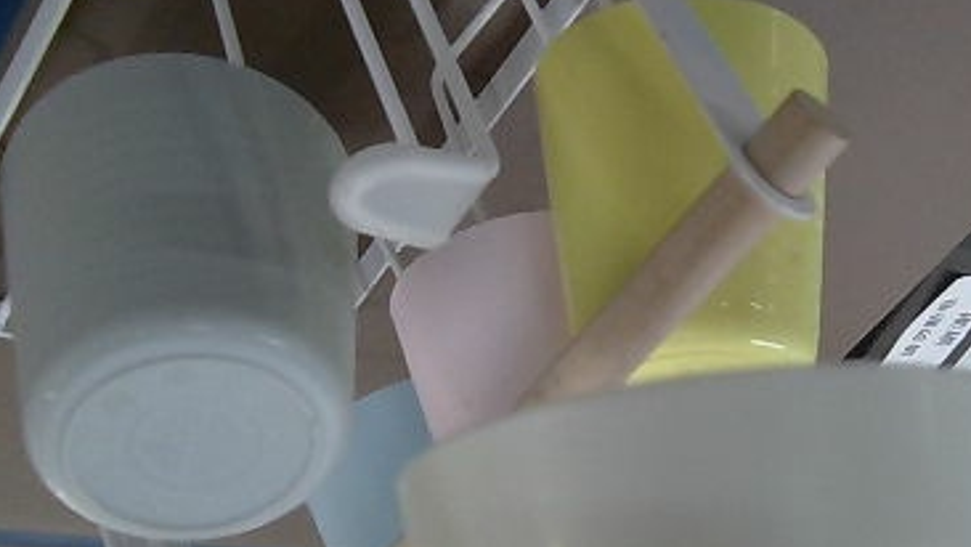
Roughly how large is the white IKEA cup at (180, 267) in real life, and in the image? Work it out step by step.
Real size ≈ 10.0 cm
Opposite edges: (170, 54), (194, 537)
Size in pixels = √((194 - 170)² + (537 - 54)²) = 484 px
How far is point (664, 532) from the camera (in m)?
0.113
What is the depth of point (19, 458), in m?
0.439
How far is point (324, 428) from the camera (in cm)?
23.6
